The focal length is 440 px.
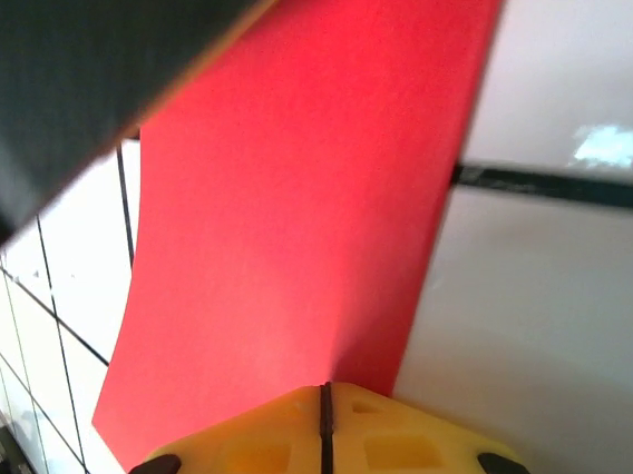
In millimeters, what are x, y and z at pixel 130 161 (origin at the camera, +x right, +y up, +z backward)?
(-57, 23, -136)

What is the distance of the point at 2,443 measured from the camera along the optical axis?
0.430m

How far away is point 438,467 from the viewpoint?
2.42 inches

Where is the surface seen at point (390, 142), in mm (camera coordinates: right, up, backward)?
(12, 15, -72)

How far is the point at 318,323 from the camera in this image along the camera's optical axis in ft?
0.303

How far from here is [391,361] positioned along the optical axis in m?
0.081

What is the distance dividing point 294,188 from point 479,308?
0.140 ft

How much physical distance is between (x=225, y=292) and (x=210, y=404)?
0.134 feet

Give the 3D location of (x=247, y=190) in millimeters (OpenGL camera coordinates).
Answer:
(-16, 10, -100)

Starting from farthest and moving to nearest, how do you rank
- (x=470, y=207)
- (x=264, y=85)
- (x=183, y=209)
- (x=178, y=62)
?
(x=183, y=209)
(x=264, y=85)
(x=470, y=207)
(x=178, y=62)

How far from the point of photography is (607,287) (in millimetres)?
55

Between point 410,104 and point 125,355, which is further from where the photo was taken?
point 125,355

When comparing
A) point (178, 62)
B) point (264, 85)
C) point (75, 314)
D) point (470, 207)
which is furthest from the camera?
point (75, 314)

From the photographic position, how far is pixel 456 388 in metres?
0.073

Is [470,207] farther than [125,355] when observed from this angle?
No

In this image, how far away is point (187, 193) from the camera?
0.117 meters

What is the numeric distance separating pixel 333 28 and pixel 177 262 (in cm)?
8.0

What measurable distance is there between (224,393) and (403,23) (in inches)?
4.08

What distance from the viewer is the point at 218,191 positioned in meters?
0.108

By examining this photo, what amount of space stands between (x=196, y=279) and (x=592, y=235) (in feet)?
0.318

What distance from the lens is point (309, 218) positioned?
89 mm

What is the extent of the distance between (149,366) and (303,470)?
0.374ft

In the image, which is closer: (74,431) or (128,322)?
(128,322)
